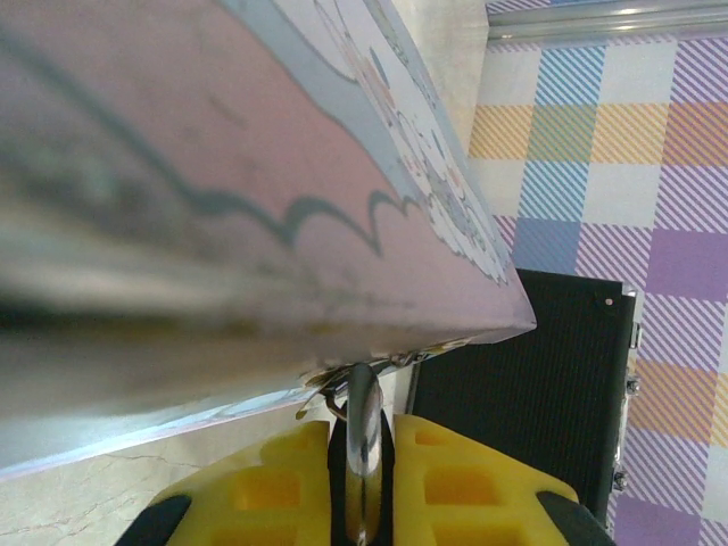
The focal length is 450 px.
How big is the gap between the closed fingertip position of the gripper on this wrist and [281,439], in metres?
0.020

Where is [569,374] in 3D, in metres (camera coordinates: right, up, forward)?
(0.212, -0.100, 0.444)

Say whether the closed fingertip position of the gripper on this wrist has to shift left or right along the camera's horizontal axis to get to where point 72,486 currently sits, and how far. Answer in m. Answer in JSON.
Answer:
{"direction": "left", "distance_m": 0.096}

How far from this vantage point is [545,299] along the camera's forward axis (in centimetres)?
46.5

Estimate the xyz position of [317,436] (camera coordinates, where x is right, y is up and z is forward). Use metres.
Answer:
(-0.007, -0.029, 0.081)

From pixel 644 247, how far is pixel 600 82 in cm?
25.1

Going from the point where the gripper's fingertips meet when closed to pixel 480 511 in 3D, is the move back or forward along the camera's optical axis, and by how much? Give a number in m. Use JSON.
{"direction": "back", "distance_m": 0.034}

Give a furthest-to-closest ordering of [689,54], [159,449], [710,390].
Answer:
1. [689,54]
2. [710,390]
3. [159,449]

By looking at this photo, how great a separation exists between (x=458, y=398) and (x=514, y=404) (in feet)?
0.191

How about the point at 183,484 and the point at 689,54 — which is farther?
the point at 689,54

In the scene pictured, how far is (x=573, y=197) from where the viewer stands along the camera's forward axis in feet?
2.097

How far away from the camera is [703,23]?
1.938 ft

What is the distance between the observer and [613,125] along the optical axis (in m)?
0.631

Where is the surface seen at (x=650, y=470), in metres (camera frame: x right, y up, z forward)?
(0.372, -0.249, 0.562)

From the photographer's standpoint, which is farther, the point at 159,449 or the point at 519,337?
the point at 519,337

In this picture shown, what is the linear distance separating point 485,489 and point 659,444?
636 millimetres

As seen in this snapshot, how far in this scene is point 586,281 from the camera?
1.498 ft

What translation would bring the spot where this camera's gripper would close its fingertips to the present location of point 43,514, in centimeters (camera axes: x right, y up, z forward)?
(-10.0, -4.1, 4.8)

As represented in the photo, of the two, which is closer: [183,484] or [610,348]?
[183,484]

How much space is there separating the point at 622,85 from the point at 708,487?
0.540 meters

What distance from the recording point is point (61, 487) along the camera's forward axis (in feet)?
0.474

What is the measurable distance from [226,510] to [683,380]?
0.667m

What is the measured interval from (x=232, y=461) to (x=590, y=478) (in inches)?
18.04

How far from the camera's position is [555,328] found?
45.7 cm

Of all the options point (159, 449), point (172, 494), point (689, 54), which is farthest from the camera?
point (689, 54)

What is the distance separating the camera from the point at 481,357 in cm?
48.3

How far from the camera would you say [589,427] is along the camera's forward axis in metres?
0.430
